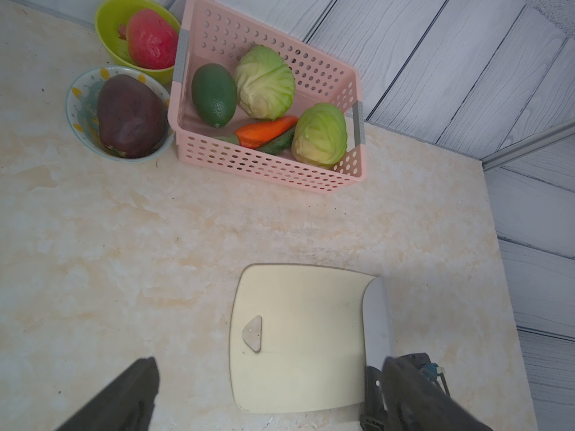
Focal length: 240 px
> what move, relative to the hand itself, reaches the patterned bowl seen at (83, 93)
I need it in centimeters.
Left 20.9 cm, up 8.6 cm, forward 25.9 cm.
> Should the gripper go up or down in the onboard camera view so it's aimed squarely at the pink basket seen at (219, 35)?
Up.
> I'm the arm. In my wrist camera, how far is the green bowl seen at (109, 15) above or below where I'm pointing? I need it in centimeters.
Up 17.5 cm.
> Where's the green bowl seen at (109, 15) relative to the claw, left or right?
Left.
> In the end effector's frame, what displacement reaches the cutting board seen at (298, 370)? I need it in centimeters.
Right 5.8 cm, down 25.3 cm, forward 16.1 cm.
